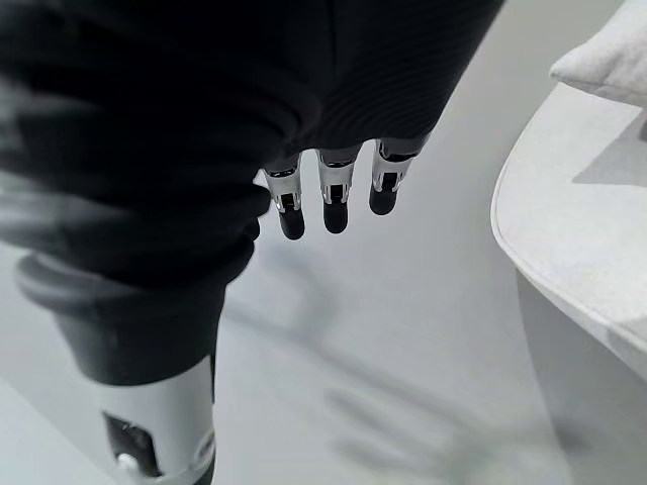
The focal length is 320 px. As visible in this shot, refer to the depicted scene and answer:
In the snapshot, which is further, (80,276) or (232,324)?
(232,324)

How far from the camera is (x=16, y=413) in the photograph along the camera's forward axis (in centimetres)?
59.2

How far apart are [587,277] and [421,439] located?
45.1 cm

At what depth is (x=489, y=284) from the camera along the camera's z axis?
1.695 feet

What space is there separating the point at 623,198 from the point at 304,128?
0.388 m

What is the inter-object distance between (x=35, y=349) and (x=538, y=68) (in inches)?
40.63

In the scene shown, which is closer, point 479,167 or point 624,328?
point 624,328

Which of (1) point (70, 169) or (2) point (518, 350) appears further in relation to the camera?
(2) point (518, 350)

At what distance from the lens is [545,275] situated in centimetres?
30.6

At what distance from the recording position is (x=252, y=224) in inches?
3.05

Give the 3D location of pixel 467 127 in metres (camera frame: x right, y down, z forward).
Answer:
(0.237, -0.194, 0.477)

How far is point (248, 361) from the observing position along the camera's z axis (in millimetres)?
640

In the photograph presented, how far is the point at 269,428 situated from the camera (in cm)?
66.3

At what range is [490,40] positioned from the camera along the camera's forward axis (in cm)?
44.6

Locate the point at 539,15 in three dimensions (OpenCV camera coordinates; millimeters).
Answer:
(314, -330, 429)

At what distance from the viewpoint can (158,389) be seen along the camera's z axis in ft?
0.215

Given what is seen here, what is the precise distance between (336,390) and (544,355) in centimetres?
35.5

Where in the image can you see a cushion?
(607, 57)
